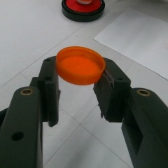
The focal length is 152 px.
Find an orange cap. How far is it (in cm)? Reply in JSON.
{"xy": [80, 70], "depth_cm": 9.9}
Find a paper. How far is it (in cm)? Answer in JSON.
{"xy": [159, 45], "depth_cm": 20.4}
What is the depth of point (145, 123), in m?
0.06
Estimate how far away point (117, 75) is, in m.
0.09
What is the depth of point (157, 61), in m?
0.19
